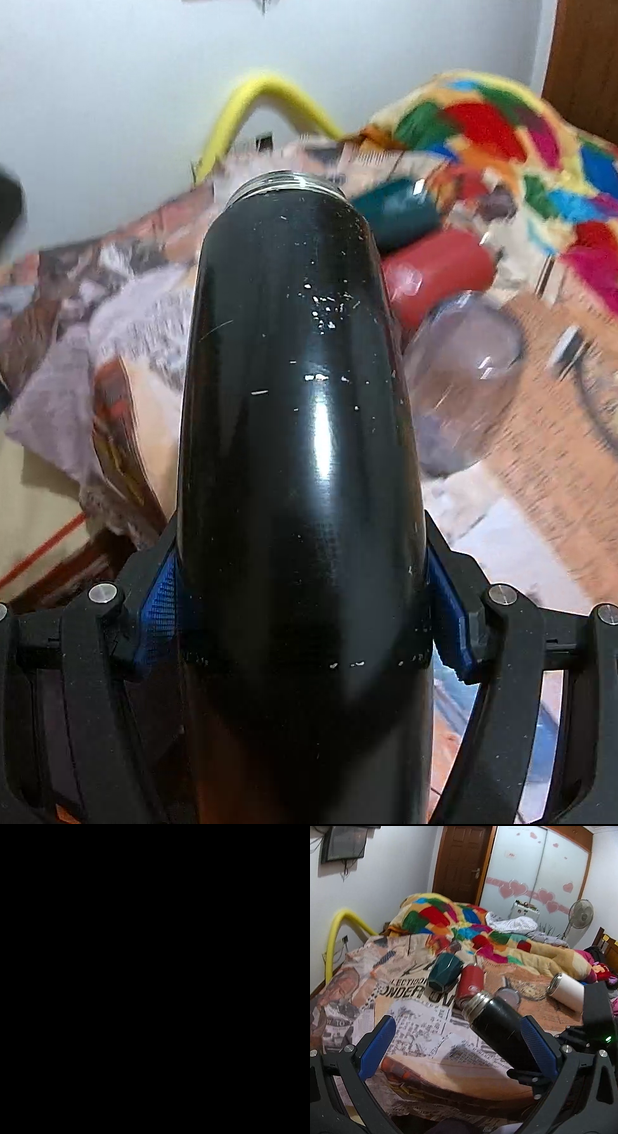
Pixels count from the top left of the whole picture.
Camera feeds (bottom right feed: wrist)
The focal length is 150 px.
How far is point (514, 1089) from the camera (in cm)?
20.5
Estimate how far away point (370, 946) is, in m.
0.615
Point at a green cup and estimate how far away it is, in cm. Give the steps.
Position in the image: (444, 971)
Edge pixels: (436, 992), (453, 954)
Apparent span = sqrt((453 - 436)**2 + (992 - 954)**2) = 42 px
Actual span ~ 10.2 cm
Depth = focal length * actual span / apparent span = 150 * 10.2 / 42 = 36.4 cm
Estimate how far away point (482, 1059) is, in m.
0.250
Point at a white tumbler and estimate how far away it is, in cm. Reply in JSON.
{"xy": [567, 991], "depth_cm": 34.7}
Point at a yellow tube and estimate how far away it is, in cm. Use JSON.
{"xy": [336, 931], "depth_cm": 83.2}
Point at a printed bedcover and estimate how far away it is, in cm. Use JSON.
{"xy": [409, 1012], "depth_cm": 31.0}
